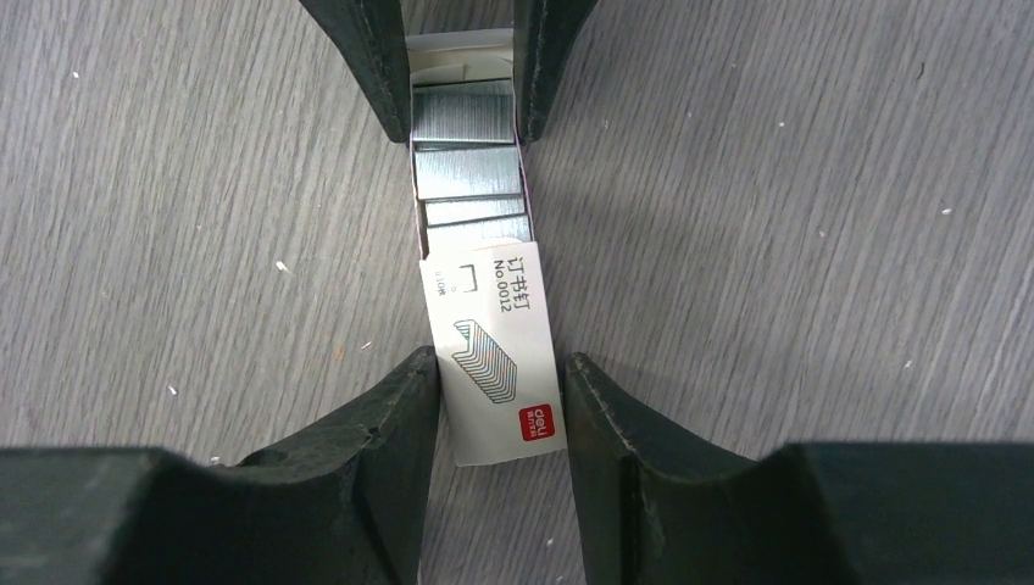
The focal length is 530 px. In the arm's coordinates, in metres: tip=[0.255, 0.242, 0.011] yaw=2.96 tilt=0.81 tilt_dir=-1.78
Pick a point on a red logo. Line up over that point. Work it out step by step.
Red logo: pixel (537, 414)
Spot straight below the gripper: (500, 362)
Offset right in the image ≈ 0.009 m
Offset up in the image ≈ -0.010 m
Image right, in the arm's axes = (cos(yaw), sin(yaw)) = (cos(2.96), sin(2.96)) = (-0.984, 0.181)
Image up, in the arm's axes = (-sin(yaw), cos(yaw)) = (-0.181, -0.984)
Move = offset right × image right + offset up × image up = 0.009 × (-0.984, 0.181) + (-0.010) × (-0.181, -0.984) = (-0.007, 0.011) m
Goal = tip + move = (0.255, 0.242) + (-0.007, 0.011) = (0.248, 0.253) m
Length of the move = √((-0.007)² + 0.011²) = 0.013 m
Already lined up (within 0.02 m)? 0.013 < 0.02, so yes
